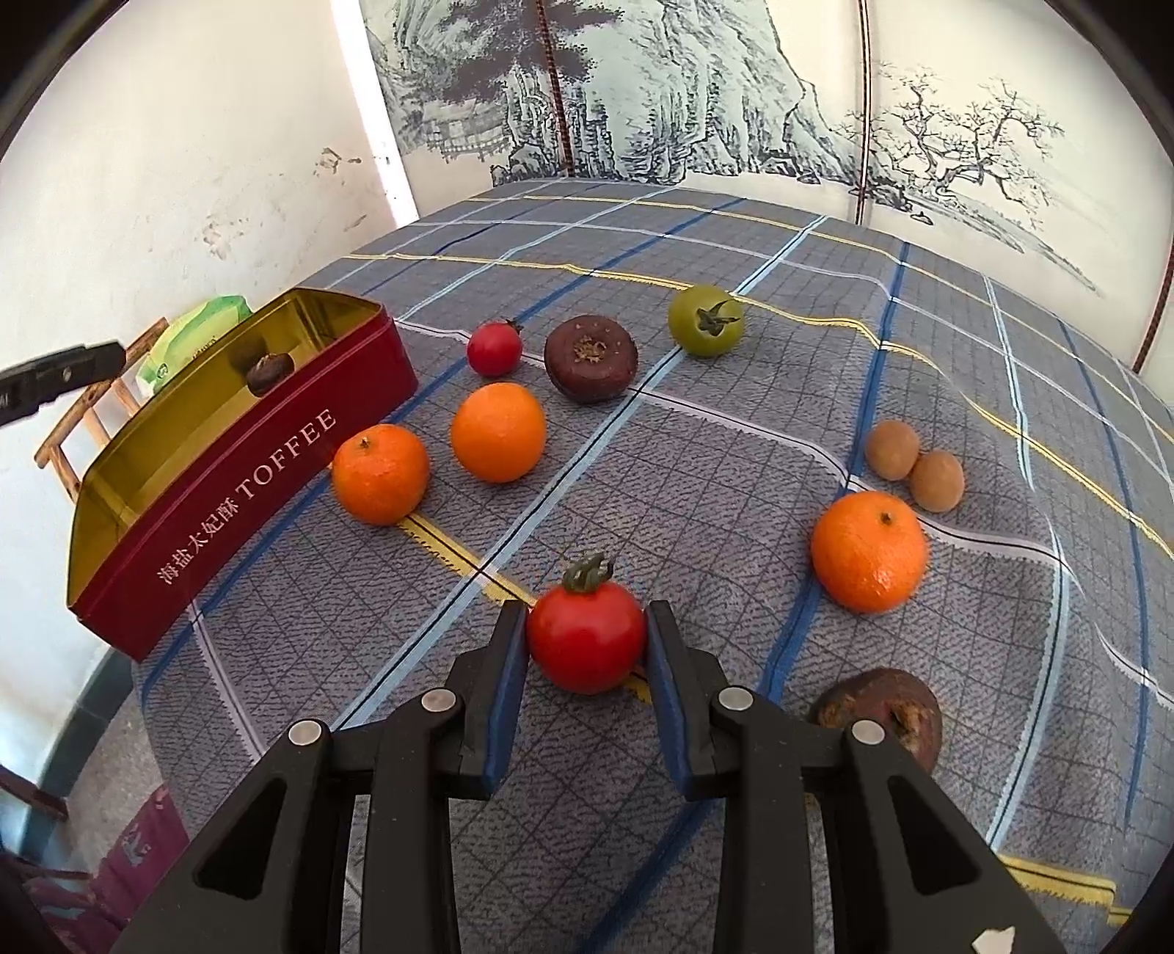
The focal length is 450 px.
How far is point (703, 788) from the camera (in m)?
0.06
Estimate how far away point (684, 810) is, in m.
0.10
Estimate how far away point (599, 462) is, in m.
0.18
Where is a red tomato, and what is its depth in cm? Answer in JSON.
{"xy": [585, 635], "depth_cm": 10.1}
